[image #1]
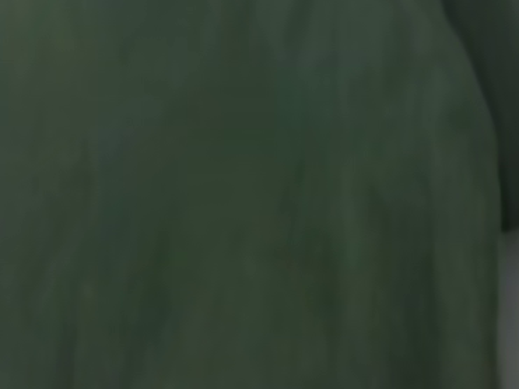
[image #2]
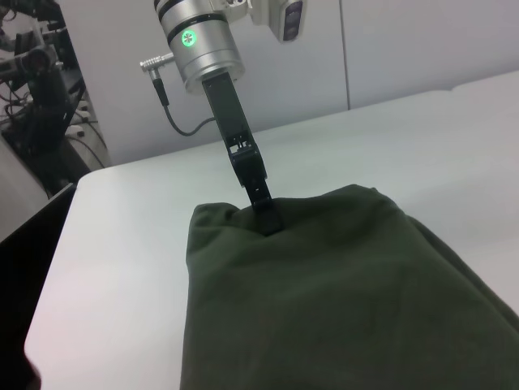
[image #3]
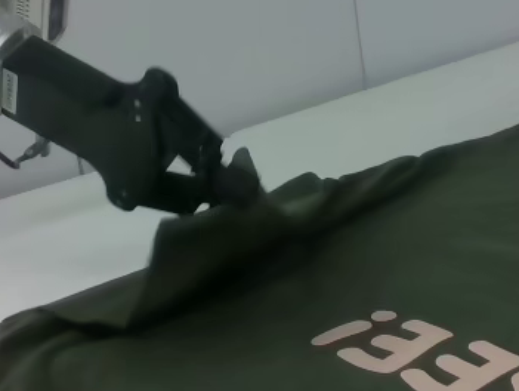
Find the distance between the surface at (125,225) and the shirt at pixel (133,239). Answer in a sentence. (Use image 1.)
I get 0.6 cm.

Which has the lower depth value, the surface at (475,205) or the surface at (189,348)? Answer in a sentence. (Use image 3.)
The nearer one is the surface at (189,348).

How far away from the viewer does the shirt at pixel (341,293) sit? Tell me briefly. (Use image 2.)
Around 37.0 cm.

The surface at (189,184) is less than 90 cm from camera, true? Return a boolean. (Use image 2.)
True

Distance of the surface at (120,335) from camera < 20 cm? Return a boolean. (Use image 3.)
False

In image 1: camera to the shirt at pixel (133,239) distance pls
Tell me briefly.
26.0 cm.

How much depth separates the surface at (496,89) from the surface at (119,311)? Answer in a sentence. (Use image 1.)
It's 3.8 cm farther away.

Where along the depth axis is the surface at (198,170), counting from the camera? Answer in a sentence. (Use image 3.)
The surface at (198,170) sits about 50.3 cm away.

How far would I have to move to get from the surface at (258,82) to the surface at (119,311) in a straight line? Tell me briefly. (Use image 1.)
roughly 8.1 cm

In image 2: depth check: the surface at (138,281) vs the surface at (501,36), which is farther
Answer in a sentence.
The surface at (501,36) sits farther back.

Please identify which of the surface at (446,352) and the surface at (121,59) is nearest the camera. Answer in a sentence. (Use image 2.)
The surface at (446,352) is in front.

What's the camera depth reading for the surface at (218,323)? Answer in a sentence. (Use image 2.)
I'd estimate 35.8 cm.

